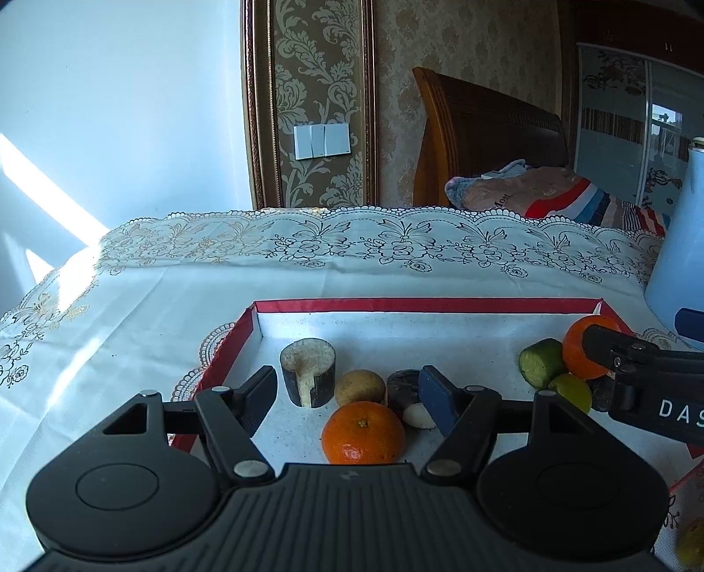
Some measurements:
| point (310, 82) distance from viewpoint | 70 centimetres |
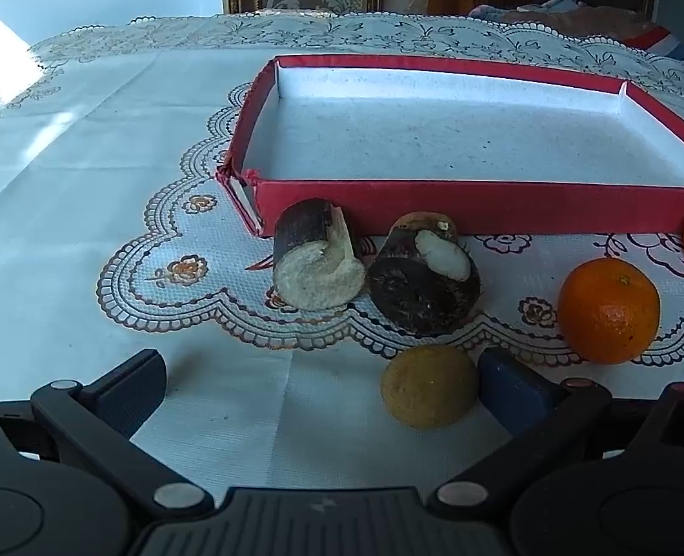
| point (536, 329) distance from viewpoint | 18 centimetres |
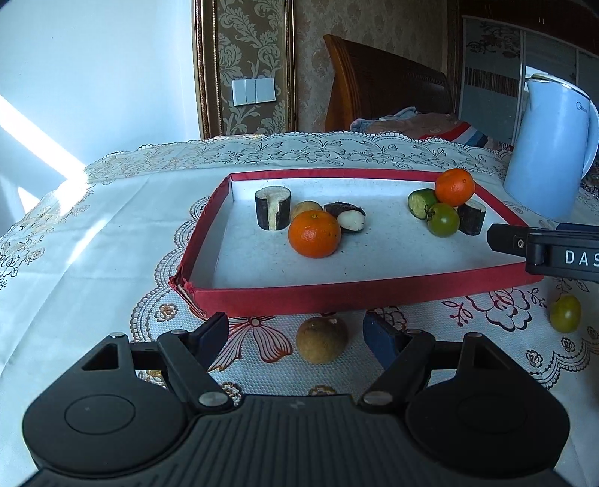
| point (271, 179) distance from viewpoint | 31 centimetres |
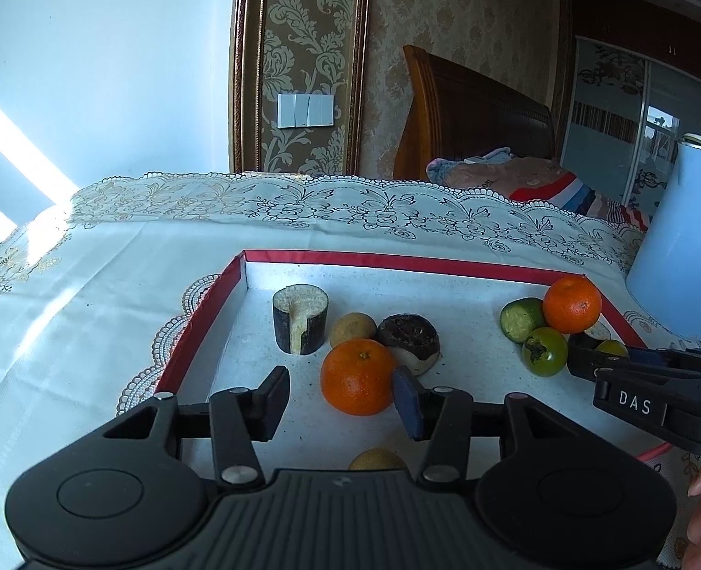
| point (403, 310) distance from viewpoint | 26 centimetres |
